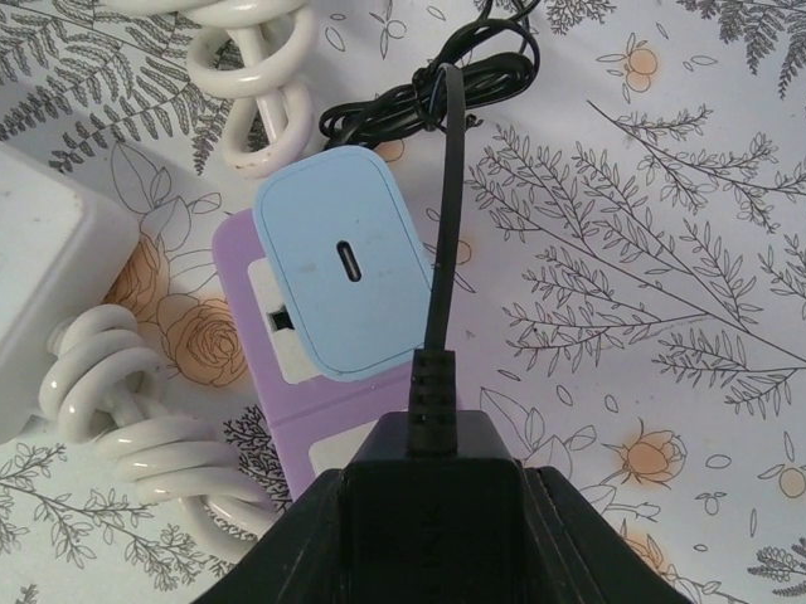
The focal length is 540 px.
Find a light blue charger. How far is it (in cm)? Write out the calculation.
Location: (341, 244)
Endpoints: (306, 160), (390, 367)
Apparent size = sqrt((390 - 306)^2 + (367 - 160)^2) = 223 px
Actual size ≈ 4.2 cm
Depth = focal length * actual size / apparent size = 540 * 4.2 / 223 = 10.2 cm
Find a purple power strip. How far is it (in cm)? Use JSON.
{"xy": [316, 408], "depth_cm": 13.6}
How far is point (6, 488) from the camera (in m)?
0.159
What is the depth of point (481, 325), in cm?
17.3
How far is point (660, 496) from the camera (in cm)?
17.1
